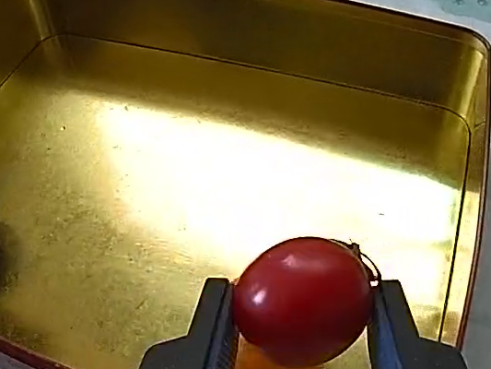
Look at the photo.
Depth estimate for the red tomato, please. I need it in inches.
Approx. 4.2 inches.
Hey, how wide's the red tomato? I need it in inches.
Approx. 1.1 inches.
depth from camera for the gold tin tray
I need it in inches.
Approx. 10.0 inches.
